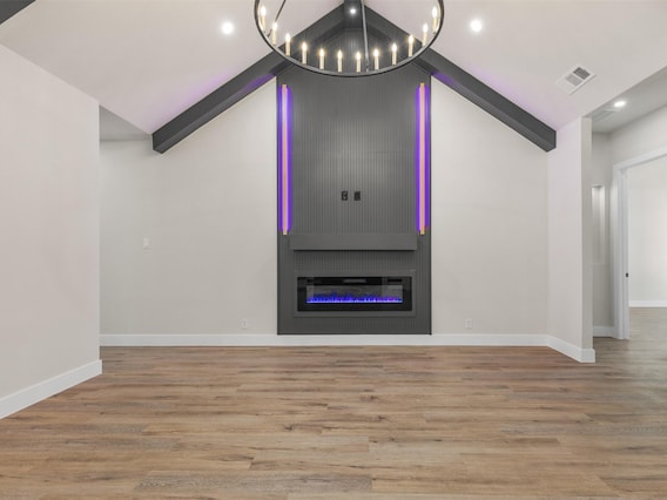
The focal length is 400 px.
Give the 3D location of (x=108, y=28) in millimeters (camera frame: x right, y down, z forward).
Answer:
(-1844, -1820, 3378)

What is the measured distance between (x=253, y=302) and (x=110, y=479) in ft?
10.4

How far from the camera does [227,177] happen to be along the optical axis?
531cm

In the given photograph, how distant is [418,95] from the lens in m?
5.23

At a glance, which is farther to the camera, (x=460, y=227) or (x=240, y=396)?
(x=460, y=227)

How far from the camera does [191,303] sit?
5.30 meters

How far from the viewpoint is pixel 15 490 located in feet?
6.80

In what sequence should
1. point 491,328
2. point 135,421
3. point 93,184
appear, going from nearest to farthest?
point 135,421, point 93,184, point 491,328

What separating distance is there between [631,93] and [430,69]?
7.44 ft

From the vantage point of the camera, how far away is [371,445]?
2441 mm

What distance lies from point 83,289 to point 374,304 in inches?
126

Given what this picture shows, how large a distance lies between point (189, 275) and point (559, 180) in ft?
15.9

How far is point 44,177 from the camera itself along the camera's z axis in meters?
3.44

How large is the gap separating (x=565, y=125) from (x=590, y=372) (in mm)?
2835

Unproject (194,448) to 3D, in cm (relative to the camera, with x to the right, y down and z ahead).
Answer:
(-83, 120, 245)

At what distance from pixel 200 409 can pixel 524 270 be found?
4.17m

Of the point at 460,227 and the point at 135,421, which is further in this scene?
the point at 460,227

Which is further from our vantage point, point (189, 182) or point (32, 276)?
point (189, 182)

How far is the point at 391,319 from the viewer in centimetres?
520

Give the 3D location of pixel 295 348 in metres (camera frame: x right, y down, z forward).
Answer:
(-0.48, 1.25, 5.13)

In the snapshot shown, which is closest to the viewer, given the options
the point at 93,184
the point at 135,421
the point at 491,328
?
the point at 135,421

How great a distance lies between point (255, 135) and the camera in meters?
5.31

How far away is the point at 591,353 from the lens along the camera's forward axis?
4.31 meters
